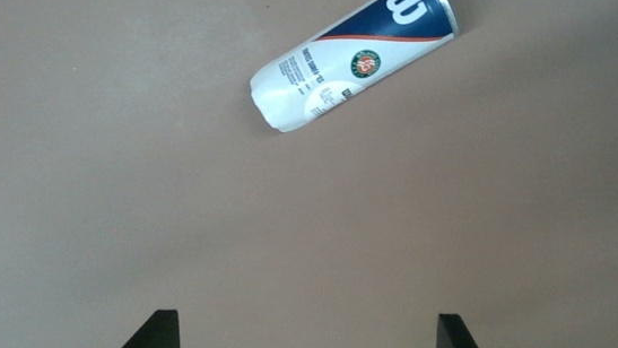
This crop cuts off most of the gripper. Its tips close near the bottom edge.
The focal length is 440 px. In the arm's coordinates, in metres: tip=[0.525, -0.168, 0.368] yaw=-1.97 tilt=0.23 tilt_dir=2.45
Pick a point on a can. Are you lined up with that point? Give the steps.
Can: at (409, 20)
Where the gripper would land: (348, 128)
Error right in the picture ≈ 0.061 m
Error up in the picture ≈ 0.119 m
Picture right, in the arm's axes = (cos(yaw), sin(yaw)) = (cos(-1.97), sin(-1.97)) = (-0.389, -0.921)
Picture up, in the arm's axes = (-sin(yaw), cos(yaw)) = (0.921, -0.389)
Move = error right × picture right + error up × picture up = 0.061 × (-0.389, -0.921) + 0.119 × (0.921, -0.389) = (0.086, -0.102) m
New position = tip + move = (0.525, -0.168) + (0.086, -0.102) = (0.611, -0.270) m
Length of the move = √(0.086² + (-0.102)²) = 0.133 m
Lined up (within 0.02 m)? 0.133 ≥ 0.02, so no
